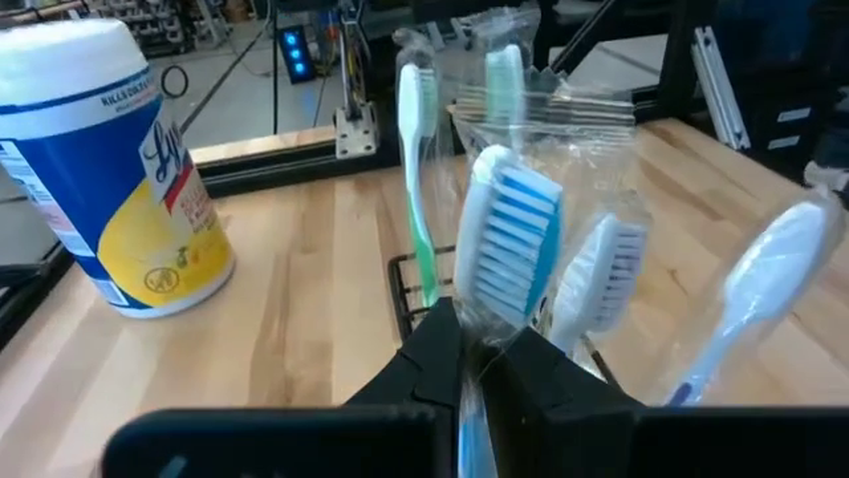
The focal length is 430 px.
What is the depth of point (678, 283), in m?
0.353
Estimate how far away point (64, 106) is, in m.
0.273
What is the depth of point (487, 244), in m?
0.084
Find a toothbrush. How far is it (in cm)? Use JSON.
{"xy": [508, 238], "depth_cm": 8.2}
